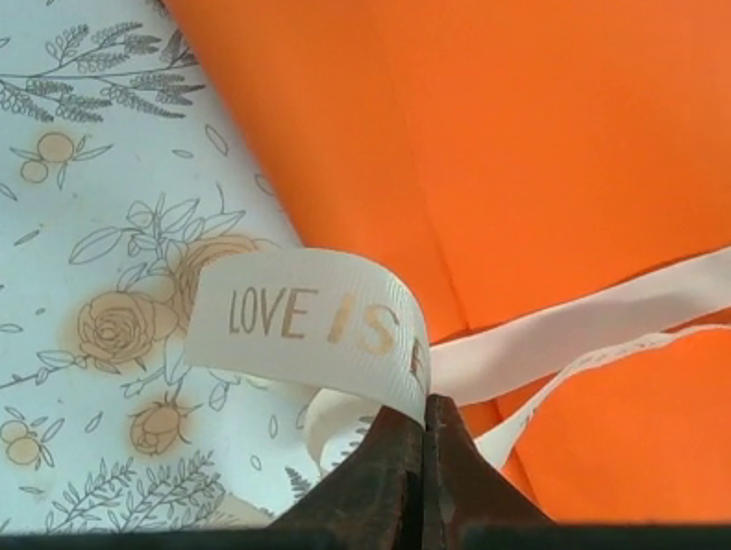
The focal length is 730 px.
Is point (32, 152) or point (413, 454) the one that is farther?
point (32, 152)

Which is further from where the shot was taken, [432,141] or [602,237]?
[602,237]

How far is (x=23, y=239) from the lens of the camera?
10.33 inches

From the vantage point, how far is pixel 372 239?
25.9 centimetres

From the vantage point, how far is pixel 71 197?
0.267 meters

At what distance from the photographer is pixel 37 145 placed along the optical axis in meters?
0.265

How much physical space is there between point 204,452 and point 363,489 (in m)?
0.200

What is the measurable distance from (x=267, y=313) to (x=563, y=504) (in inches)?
6.92

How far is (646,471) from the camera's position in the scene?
0.931 feet

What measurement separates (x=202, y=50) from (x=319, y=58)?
0.042 m

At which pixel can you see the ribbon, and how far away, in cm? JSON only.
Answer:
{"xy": [309, 313], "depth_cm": 15.0}

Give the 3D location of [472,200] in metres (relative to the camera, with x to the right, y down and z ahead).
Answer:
(0.040, -0.027, 0.269)

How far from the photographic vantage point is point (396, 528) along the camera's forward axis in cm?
7.6

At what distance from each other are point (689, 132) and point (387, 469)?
25.9 centimetres

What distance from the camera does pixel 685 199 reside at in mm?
302

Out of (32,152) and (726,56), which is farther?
(726,56)

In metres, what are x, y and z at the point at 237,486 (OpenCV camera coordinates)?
(-0.049, 0.082, 0.280)

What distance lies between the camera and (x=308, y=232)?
264mm
